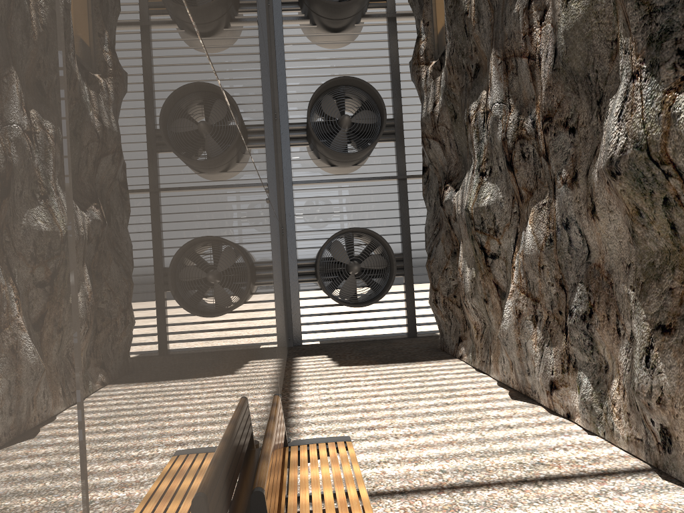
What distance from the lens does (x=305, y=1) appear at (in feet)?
40.9

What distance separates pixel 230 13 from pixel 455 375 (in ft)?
20.6

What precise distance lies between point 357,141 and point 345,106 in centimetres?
102

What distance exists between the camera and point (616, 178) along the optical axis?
14.1 feet

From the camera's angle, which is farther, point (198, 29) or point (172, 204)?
point (198, 29)

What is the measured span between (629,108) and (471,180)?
3.96 metres

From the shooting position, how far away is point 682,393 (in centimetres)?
395

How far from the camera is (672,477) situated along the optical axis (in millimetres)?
4184

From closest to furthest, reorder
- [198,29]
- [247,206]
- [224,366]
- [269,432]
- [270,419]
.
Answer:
[198,29], [224,366], [269,432], [270,419], [247,206]

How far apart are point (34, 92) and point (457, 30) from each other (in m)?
8.61

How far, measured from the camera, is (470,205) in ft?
25.9

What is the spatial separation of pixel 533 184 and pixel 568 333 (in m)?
1.69

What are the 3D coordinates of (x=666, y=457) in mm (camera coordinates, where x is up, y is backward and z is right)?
(-1433, -4228, 2320)

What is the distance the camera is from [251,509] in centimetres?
225

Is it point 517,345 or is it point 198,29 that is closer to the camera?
point 198,29

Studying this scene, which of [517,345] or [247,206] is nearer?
[247,206]

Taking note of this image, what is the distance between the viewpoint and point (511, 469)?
454 cm

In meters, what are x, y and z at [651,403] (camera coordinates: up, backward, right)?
(-1.05, -4.24, 2.21)

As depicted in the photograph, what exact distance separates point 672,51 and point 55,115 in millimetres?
4125

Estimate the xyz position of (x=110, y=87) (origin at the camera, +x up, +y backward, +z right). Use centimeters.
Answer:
(31, -108, -42)

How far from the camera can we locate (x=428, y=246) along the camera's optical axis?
11.1m

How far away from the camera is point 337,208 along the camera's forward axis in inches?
524

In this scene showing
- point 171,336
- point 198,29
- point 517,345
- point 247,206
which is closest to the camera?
point 171,336
